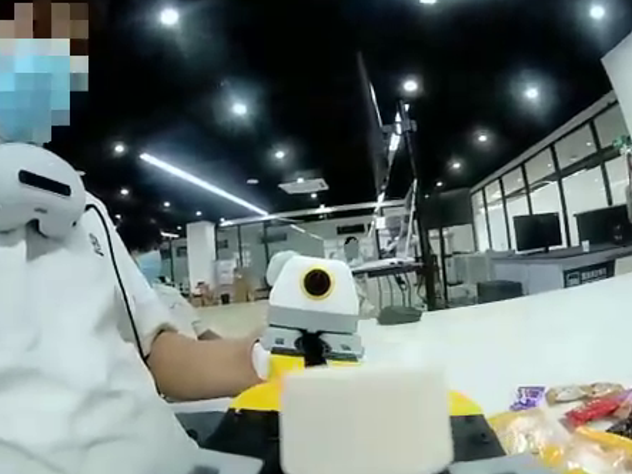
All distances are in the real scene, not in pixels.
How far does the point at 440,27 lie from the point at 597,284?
96.29 inches

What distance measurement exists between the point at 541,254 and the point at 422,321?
2.363m

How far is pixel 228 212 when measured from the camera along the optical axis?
520.6 cm

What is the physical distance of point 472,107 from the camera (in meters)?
3.120

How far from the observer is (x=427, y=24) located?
6.481 feet

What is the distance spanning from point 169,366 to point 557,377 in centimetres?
43.9

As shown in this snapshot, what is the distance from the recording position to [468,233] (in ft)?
15.630

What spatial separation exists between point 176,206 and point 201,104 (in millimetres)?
2894

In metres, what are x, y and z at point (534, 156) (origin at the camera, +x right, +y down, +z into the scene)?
(3.499, -1.374, 3.823)

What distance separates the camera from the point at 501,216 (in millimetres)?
4719

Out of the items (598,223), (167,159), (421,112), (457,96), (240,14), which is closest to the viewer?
(240,14)

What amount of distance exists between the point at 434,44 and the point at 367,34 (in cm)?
63.7

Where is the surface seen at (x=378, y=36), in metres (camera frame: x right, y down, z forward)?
(0.497, -1.775, 2.176)

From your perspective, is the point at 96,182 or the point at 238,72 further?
the point at 96,182

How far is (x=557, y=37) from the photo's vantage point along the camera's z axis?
5.447 ft

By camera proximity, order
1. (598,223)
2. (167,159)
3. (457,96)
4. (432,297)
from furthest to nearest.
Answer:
(167,159) > (457,96) > (598,223) > (432,297)

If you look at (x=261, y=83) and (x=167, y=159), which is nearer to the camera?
(x=261, y=83)

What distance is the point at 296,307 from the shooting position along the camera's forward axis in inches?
8.53

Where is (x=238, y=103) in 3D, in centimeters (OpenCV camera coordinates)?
(-89.3, -149.4, 307.3)

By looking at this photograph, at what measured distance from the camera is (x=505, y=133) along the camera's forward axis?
3.582m

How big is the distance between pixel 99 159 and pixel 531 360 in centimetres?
498.7

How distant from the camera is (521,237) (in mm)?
2343
